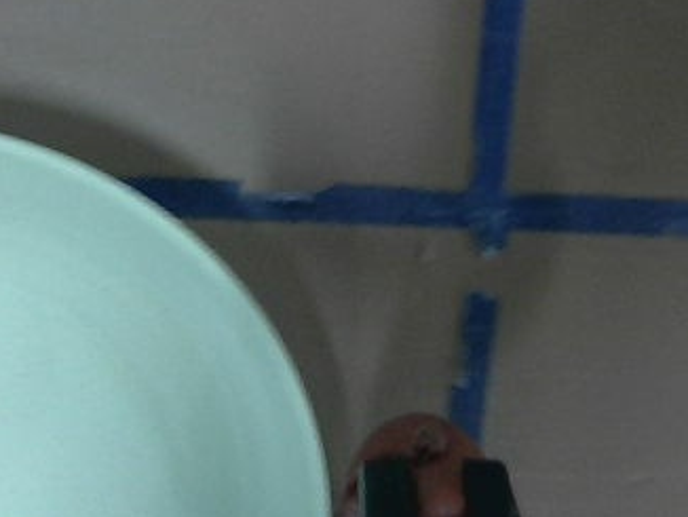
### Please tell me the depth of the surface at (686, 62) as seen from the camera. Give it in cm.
24.2 cm

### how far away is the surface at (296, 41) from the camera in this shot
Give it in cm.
23.3 cm

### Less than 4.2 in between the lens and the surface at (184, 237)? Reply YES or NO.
NO

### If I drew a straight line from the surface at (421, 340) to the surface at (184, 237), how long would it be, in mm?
72 mm

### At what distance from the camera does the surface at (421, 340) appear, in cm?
25.5 cm

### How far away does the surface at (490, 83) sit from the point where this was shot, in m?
0.239 m

